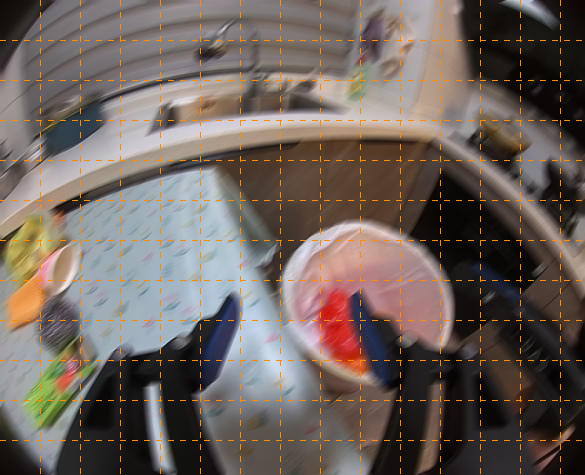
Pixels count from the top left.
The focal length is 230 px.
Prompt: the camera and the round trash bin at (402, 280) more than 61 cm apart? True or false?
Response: false

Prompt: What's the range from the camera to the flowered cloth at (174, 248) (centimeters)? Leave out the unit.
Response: 27.1

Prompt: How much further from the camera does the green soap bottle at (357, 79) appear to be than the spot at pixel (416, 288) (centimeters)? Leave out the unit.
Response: 47.3

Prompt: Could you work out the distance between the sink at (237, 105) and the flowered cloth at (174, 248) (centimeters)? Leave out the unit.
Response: 75.5

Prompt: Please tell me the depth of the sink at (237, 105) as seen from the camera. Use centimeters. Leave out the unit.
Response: 78.4

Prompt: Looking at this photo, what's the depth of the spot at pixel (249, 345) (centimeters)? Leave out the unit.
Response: 19.6

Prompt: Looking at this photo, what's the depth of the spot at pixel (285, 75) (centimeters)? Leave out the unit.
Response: 82.6

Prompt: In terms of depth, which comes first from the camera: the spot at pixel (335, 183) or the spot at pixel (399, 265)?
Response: spot at pixel (399, 265)

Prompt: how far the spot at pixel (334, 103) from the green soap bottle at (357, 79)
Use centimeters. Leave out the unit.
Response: 30.2

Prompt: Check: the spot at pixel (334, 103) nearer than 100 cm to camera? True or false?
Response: true

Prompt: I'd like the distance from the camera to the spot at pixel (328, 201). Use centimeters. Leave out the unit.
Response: 71.7

